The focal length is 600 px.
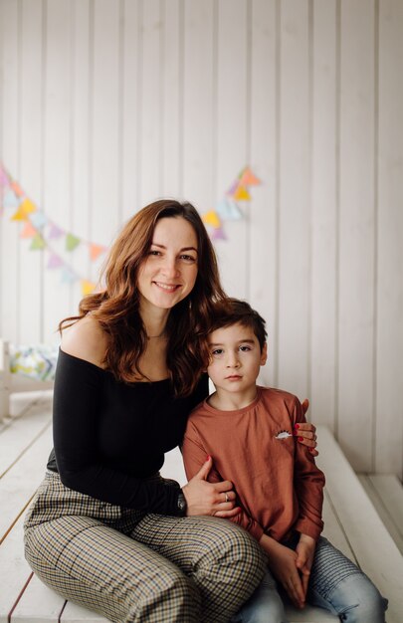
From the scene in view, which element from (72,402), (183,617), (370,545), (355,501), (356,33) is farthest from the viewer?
(356,33)

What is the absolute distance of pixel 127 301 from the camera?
142 cm

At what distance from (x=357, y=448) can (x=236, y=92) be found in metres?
1.91

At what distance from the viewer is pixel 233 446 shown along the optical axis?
54.6 inches

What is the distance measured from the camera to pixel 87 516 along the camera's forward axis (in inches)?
52.9

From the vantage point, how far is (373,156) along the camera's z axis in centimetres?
297

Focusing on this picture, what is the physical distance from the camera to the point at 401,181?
2.96 m

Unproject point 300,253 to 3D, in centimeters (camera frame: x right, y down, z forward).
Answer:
(49, -29, 303)

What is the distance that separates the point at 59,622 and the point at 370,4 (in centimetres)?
295

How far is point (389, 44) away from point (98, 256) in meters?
1.78

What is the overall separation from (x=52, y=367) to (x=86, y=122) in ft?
4.13

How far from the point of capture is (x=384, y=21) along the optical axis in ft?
9.64

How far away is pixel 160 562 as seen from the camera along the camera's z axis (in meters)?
1.16

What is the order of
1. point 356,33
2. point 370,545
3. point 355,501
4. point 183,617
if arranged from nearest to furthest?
1. point 183,617
2. point 370,545
3. point 355,501
4. point 356,33

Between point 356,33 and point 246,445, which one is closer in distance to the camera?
point 246,445

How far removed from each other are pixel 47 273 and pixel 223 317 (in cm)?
193

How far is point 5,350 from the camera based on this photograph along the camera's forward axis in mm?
2861

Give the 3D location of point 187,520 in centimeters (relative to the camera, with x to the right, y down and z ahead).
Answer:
(-3, 46, 133)

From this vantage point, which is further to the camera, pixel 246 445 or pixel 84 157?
pixel 84 157

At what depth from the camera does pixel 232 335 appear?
1438 mm

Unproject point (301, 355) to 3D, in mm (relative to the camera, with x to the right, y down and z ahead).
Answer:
(506, 225, 3066)

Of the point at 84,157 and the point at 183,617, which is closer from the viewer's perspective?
the point at 183,617

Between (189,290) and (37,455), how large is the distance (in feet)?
4.05
